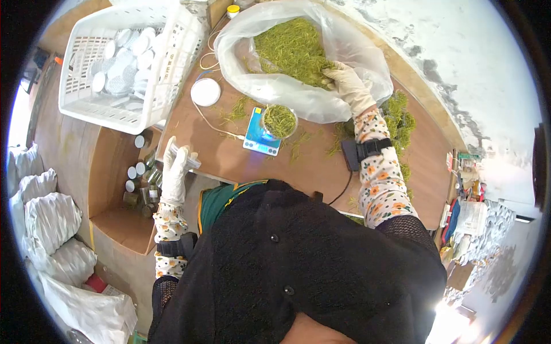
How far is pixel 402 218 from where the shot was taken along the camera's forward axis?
211 mm

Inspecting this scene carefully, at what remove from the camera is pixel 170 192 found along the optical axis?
310 millimetres

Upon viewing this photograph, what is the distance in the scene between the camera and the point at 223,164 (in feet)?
1.651

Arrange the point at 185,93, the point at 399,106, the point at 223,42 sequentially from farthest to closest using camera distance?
the point at 399,106 > the point at 185,93 > the point at 223,42

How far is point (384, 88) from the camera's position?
46.1cm

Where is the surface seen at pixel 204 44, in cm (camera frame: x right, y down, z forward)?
(-25.1, -42.8, 46.1)

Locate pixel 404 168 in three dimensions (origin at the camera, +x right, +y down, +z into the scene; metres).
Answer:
(0.454, 0.001, 0.515)

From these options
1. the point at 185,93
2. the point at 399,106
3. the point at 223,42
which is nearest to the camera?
the point at 223,42

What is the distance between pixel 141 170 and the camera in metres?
0.954

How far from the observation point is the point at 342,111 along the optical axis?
47.4cm

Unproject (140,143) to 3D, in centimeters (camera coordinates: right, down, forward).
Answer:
(-95.1, -17.3, 94.8)

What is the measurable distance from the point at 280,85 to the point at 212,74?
0.221m

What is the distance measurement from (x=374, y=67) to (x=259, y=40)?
1.392 ft

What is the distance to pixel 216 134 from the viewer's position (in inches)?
19.26

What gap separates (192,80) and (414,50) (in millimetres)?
905

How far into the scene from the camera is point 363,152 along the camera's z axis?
1.135 feet

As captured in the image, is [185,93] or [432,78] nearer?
[185,93]

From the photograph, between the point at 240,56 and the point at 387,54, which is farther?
the point at 387,54

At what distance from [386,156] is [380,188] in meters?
0.066

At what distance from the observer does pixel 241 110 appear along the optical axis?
50.2cm

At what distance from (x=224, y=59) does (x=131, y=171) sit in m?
1.074

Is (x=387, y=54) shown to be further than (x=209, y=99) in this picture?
Yes

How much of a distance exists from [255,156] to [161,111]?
0.319 metres
